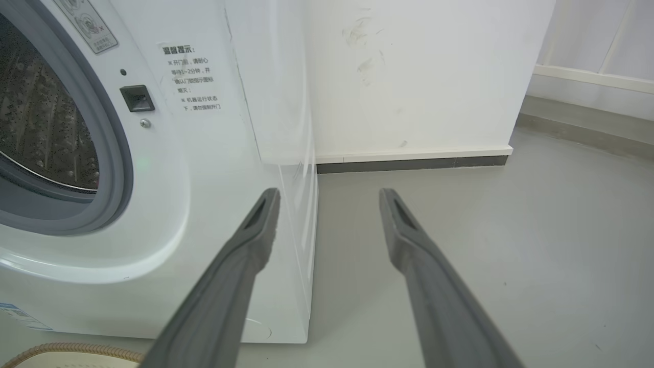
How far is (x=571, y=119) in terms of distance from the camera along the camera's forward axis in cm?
104.8

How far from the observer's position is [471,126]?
2.667 ft

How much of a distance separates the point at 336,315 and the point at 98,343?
49.5 centimetres

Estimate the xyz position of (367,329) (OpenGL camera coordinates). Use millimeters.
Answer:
(84, -295, -497)

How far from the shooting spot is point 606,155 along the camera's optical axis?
90.3cm

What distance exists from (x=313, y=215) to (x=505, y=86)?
2.236ft

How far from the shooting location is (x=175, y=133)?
0.697 feet

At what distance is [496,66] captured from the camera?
2.310 ft

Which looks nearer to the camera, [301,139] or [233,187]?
[233,187]

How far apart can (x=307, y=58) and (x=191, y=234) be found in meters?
0.607

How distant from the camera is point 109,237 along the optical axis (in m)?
0.327

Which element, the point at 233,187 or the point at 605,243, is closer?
the point at 233,187

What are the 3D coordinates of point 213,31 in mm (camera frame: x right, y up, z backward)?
(-75, 100, -167)

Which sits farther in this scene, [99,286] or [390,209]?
[99,286]

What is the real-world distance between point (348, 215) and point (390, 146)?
292mm

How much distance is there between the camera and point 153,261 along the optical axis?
1.081 feet

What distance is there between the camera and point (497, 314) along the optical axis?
1.633 ft

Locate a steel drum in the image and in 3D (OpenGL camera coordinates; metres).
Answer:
(46,117), at (-0.582, 0.132, -0.497)
